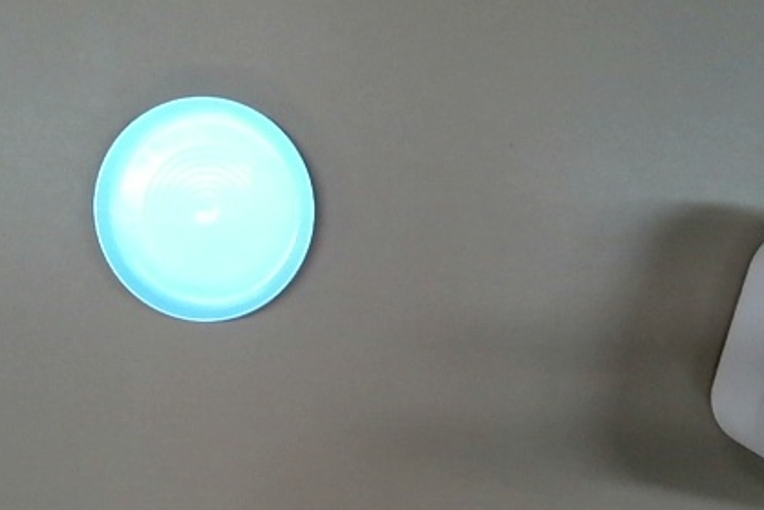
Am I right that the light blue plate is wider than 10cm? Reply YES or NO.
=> YES
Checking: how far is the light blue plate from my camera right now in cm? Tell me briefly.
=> Looks like 59.7cm.
